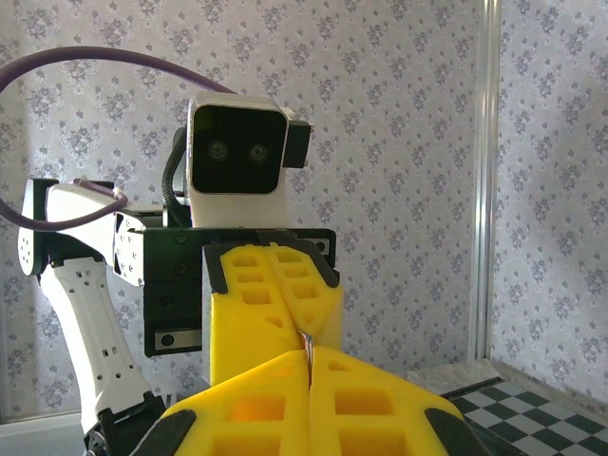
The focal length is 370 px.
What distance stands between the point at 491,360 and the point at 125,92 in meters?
1.000

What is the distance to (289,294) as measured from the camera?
0.138 m

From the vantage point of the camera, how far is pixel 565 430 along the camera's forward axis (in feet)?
1.758

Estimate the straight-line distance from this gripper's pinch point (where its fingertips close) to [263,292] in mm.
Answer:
48

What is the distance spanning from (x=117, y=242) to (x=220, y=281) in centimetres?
22.6

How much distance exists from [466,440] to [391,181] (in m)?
0.820

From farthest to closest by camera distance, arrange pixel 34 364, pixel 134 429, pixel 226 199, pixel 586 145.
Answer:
pixel 586 145, pixel 34 364, pixel 134 429, pixel 226 199

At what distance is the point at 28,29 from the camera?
618 millimetres

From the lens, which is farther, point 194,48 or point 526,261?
point 526,261

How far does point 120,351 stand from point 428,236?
2.285ft

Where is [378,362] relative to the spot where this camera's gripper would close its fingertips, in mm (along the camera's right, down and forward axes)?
(171, 279, 776)

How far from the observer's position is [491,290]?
915mm

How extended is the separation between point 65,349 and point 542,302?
95.1 centimetres

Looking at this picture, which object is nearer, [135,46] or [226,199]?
[226,199]

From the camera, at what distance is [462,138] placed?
897mm

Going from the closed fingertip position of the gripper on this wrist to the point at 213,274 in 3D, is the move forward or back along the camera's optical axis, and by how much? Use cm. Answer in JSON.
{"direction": "forward", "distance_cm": 4.8}

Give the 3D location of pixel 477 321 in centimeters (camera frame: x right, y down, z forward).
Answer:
(43.3, 23.4, 92.8)

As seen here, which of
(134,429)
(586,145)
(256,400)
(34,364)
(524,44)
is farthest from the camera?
(524,44)

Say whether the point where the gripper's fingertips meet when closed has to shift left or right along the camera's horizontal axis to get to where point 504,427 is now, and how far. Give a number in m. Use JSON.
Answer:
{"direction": "right", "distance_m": 0.295}

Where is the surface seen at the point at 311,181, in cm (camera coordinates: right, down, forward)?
(1.2, -9.8, 78.4)

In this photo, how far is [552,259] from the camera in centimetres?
76.6

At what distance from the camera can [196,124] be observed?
0.159 metres

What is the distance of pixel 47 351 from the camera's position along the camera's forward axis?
0.653 m

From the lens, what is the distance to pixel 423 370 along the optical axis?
2.688ft

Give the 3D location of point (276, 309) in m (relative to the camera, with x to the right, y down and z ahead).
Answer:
(-0.010, 0.028, 0.128)

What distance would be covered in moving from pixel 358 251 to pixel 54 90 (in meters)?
0.651

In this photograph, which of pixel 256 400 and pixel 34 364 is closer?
pixel 256 400
